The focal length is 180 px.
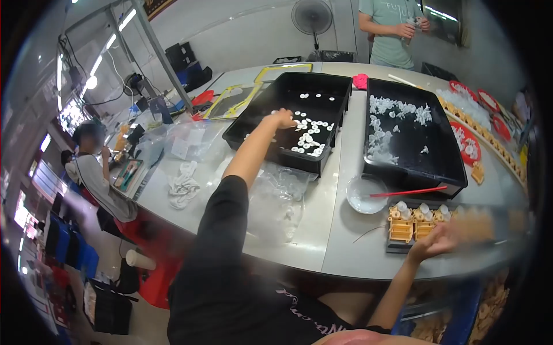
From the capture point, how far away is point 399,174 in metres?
0.341

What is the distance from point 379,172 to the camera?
0.375m

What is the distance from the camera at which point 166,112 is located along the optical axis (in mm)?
921

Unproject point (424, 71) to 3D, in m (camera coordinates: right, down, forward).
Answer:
(1.457, -0.940, 0.984)

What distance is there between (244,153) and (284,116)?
0.211m

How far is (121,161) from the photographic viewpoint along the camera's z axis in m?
0.869

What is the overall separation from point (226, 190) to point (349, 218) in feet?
1.021

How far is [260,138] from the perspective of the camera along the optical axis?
406mm

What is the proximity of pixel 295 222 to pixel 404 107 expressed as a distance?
66.6 cm

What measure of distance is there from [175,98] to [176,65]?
1.687m

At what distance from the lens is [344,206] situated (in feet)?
1.425

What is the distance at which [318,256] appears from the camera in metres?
0.374

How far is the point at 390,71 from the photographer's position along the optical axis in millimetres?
789

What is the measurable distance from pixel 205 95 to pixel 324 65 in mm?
788

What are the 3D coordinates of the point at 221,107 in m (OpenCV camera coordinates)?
(-0.268, -0.344, 0.899)

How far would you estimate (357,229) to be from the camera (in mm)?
385

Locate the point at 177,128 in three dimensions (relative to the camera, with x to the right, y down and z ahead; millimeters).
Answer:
(-435, -196, 736)

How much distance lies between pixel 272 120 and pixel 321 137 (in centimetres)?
21.2
